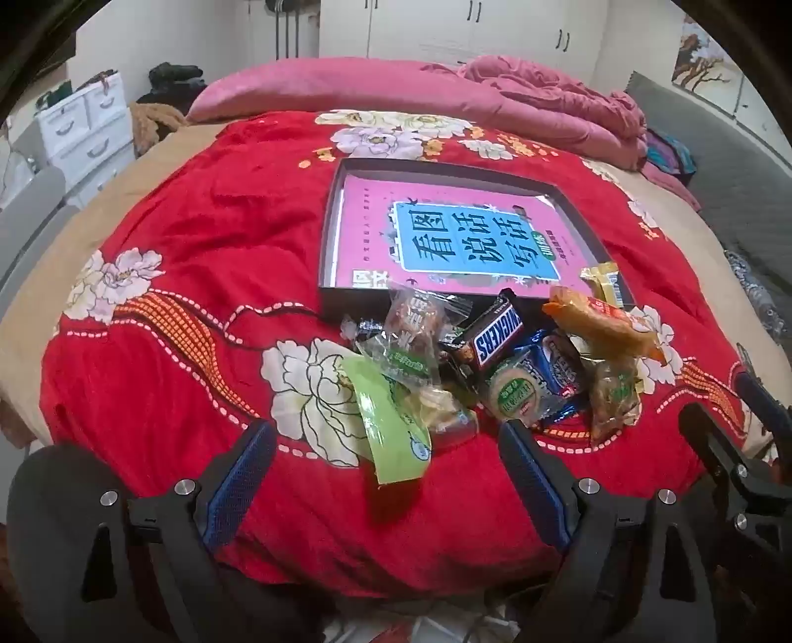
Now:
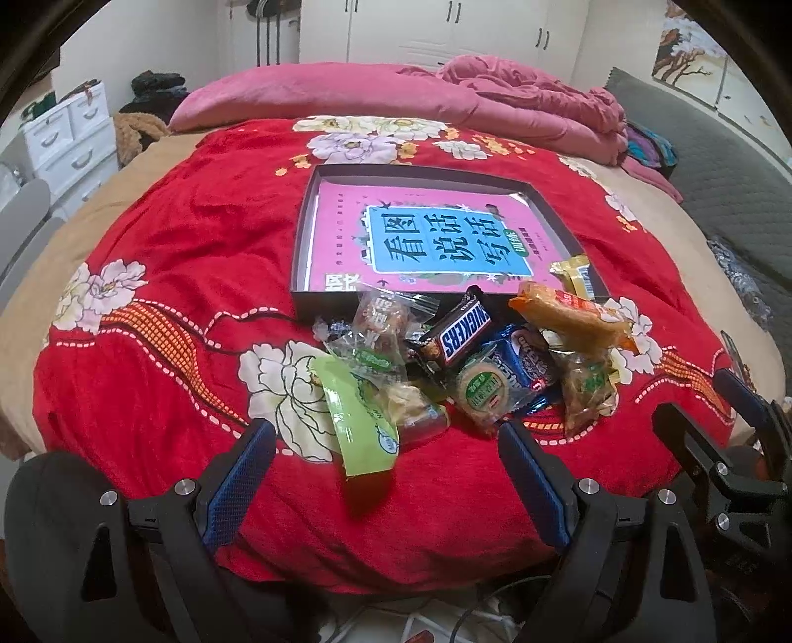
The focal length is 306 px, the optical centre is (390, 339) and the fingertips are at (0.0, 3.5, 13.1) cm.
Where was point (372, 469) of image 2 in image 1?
[404, 477]
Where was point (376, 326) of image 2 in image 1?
[411, 327]
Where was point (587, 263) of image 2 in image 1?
[616, 270]
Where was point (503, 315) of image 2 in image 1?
[534, 320]
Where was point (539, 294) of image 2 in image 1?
[572, 300]
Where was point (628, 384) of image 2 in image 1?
[651, 394]
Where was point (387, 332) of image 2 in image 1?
[422, 334]
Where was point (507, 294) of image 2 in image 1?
[540, 298]
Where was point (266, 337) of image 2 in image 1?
[290, 334]
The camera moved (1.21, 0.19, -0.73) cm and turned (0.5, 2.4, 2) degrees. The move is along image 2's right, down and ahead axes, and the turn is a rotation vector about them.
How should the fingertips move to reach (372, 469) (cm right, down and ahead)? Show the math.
Same point in image 1: (404, 477)
Lens distortion: too large to triangulate
Depth ≈ 14.3 cm
Right of the camera ≈ -0.9 cm
Down from the camera ≈ 6.5 cm
From the fingertips = (right, down, depth) − fingertips = (-0.9, 6.5, 14.3) − (0.0, 3.5, 13.1) = (-0.9, 3.0, 1.2) cm
Between the fingers? no
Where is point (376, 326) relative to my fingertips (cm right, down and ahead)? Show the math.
Same point in image 1: (411, 327)
Lens distortion: small
Corrected for the turn = (411, 327) rotated by (-0.5, -2.4, -2) degrees = (398, 329)
Parallax in x = 398 − 376 = 22 px
Pixels from centre = 398 − 390 = 8 px
Depth = (focal length × move right − pixels from centre × move ahead) ÷ parallax = (306 × 1.21 − 8 × (-0.73)) ÷ 22 = (370.26 − (-5.84)) ÷ 22 = 376.1 ÷ 22 = 17.1 cm
Right of the camera = (x − centre x) × depth ÷ focal length = (376 − 390) × 17.1 ÷ 306 = -0.8 cm
Down from the camera = (y − centre y) × depth ÷ focal length = (326 − 339) × 17.1 ÷ 306 = -0.7 cm
From the fingertips = (right, down, depth) − fingertips = (-0.8, -0.7, 17.1) − (0.0, 3.5, 13.1) = (-0.8, -4.2, 4.0) cm
Between the fingers? no
